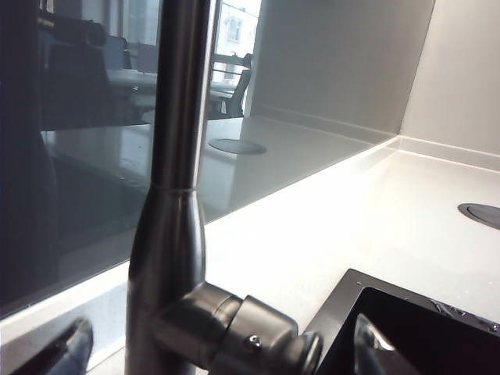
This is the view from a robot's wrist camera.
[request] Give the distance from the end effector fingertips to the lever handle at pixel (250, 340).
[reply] approx. 70 millimetres
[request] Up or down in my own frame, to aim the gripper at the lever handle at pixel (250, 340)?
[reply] down
